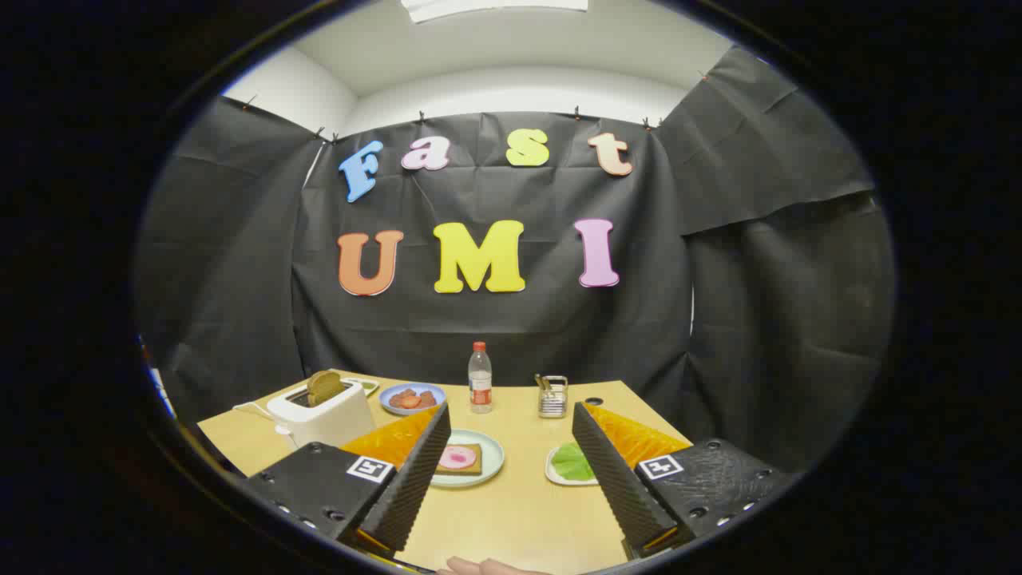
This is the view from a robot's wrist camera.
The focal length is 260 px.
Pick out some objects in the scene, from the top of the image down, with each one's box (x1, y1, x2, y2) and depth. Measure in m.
- colorful foam letter: [505, 129, 549, 166], 0.988 m
- colorful foam letter: [588, 133, 632, 176], 0.983 m
- colorful foam letter: [402, 137, 450, 170], 0.974 m
- colorful foam letter: [339, 141, 383, 203], 0.953 m
- colorful foam letter: [574, 219, 620, 288], 0.989 m
- colorful foam letter: [434, 220, 525, 293], 0.995 m
- colorful foam letter: [338, 230, 403, 295], 0.945 m
- plastic bottle: [468, 341, 493, 414], 0.635 m
- bread slice: [307, 371, 346, 407], 0.332 m
- metal utensil holder: [538, 375, 568, 418], 0.629 m
- round plate: [430, 429, 505, 488], 0.407 m
- green lettuce: [552, 442, 595, 481], 0.380 m

